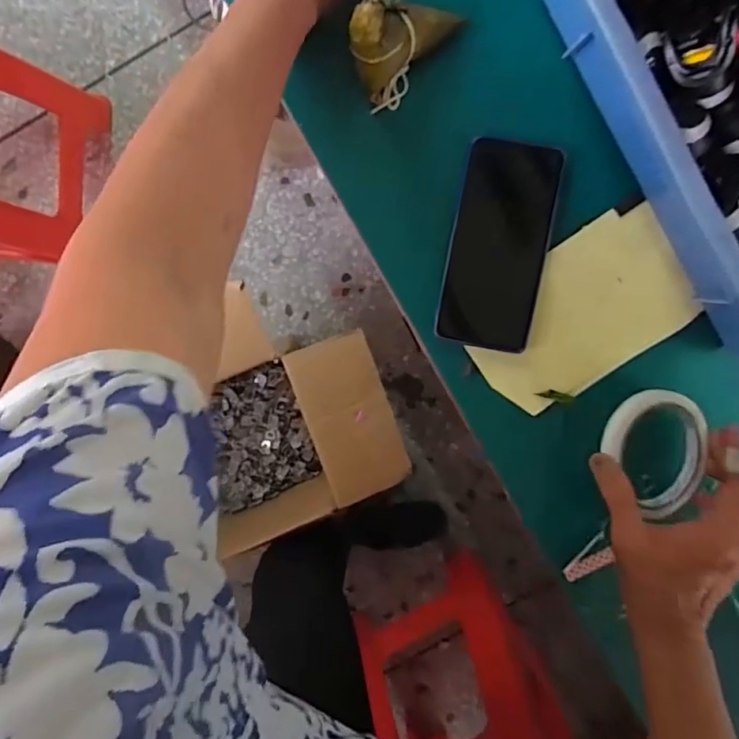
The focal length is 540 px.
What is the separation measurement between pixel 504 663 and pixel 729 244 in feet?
2.710

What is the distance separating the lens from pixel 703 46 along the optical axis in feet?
1.121

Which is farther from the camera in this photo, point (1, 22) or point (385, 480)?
point (1, 22)

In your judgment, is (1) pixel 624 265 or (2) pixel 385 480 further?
(2) pixel 385 480

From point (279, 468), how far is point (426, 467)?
1.401 ft

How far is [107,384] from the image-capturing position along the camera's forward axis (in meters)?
0.193

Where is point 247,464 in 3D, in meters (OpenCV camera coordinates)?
(-0.222, 0.166, 0.964)

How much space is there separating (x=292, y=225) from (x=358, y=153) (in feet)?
2.515

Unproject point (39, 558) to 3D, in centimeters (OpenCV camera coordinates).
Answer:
(-9.2, 5.2, 14.8)

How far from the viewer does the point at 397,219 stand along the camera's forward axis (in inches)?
17.13

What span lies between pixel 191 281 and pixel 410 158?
9.72 inches

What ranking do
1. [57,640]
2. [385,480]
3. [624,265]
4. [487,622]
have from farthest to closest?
[487,622] > [385,480] > [624,265] > [57,640]

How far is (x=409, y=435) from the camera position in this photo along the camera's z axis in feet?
4.213

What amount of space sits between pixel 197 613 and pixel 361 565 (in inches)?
45.51

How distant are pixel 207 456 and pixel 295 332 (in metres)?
1.002

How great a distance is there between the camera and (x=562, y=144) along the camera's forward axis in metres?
0.421

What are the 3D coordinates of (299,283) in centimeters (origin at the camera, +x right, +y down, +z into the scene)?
(-16.1, -19.8, 118.5)

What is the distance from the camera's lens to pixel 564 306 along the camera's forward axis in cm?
45.1

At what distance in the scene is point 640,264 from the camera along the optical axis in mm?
444

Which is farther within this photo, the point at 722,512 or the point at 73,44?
the point at 73,44

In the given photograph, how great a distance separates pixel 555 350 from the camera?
458mm

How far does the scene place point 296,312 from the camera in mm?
1198

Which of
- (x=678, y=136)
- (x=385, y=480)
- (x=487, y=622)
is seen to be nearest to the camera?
(x=678, y=136)
